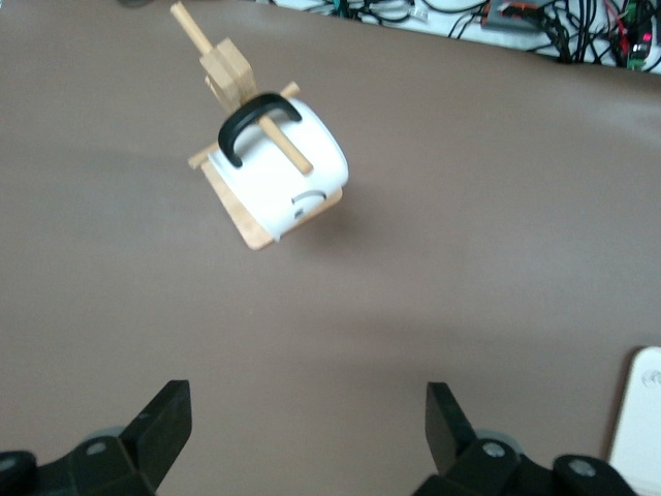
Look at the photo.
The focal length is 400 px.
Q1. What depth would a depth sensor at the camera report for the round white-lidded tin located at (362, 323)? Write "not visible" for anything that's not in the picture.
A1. not visible

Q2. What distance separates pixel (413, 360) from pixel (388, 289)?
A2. 112 mm

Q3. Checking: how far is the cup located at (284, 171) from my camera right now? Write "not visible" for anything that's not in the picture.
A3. 306 mm

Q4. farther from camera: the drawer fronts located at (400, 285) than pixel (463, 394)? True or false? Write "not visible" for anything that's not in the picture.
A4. not visible

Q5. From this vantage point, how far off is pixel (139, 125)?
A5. 590 mm

